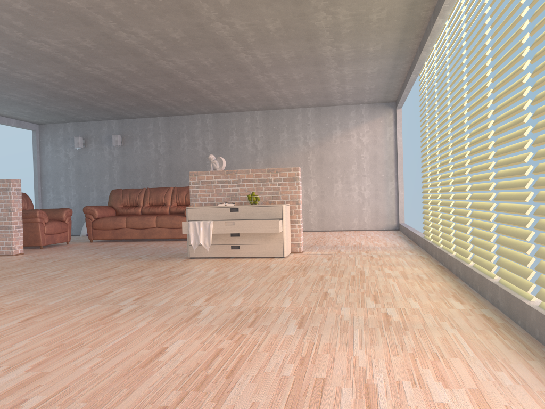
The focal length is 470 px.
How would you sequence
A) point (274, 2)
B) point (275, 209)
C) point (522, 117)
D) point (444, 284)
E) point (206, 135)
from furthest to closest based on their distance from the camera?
point (206, 135) → point (275, 209) → point (274, 2) → point (444, 284) → point (522, 117)

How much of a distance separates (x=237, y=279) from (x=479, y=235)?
1945mm

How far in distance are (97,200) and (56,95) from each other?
307 centimetres

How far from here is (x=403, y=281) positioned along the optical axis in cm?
371

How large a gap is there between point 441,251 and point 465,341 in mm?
2507

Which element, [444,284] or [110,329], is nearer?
[110,329]

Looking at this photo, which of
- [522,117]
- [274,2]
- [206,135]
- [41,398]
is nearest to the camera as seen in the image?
[41,398]

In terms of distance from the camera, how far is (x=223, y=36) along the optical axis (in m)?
5.16

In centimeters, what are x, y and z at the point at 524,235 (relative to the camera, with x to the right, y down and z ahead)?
(127, 15, 237)

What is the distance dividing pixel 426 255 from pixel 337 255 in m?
0.98

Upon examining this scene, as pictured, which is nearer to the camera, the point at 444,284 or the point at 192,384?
the point at 192,384

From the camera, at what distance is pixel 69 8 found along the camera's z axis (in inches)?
169

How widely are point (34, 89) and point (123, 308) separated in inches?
220

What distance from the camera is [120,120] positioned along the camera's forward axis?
10.1 metres

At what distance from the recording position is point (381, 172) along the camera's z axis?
9.16 meters

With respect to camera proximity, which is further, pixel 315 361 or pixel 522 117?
pixel 522 117

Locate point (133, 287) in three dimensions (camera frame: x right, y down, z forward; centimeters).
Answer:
(-112, 67, 381)

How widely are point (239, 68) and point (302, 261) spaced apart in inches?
116

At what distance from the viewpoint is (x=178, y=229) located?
8072 millimetres

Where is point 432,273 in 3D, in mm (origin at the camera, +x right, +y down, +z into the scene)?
(1359, 590, 4012)

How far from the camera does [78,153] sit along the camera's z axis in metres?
10.3

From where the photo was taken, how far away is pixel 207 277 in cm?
417

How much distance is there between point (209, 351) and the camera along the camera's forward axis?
2.13m
